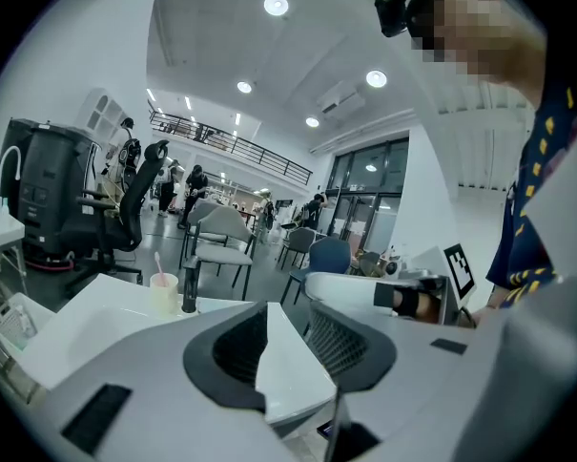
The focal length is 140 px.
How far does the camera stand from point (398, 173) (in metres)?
3.273

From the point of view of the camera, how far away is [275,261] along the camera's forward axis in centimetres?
285.2

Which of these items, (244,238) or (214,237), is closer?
(244,238)

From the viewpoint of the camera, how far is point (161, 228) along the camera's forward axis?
215.9 cm

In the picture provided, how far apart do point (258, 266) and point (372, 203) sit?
142.35 inches

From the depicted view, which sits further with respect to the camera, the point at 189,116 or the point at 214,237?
the point at 189,116

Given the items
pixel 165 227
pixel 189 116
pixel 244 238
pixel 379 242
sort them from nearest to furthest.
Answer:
pixel 244 238, pixel 165 227, pixel 379 242, pixel 189 116

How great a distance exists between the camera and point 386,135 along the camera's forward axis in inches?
132.09

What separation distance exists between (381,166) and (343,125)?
7.907ft

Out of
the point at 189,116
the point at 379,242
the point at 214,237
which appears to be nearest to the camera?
the point at 214,237

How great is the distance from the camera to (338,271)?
1.287 metres

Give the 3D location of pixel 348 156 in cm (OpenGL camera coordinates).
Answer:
(237.4, 297.2, -508.4)

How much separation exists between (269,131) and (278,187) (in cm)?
245.6

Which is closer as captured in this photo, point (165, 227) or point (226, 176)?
point (165, 227)

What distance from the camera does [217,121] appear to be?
15.291 ft

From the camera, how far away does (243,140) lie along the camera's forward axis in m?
4.924

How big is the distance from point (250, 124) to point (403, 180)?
19.672ft

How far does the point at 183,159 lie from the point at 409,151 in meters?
7.096

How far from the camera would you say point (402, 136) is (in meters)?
3.117

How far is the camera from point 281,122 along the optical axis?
5073 mm

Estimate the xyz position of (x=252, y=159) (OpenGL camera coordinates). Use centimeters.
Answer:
(-143.2, 281.9, -527.3)

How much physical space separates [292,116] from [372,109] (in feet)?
9.838

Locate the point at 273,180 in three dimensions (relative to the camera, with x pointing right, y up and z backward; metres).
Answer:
(-0.617, 2.033, -5.629)
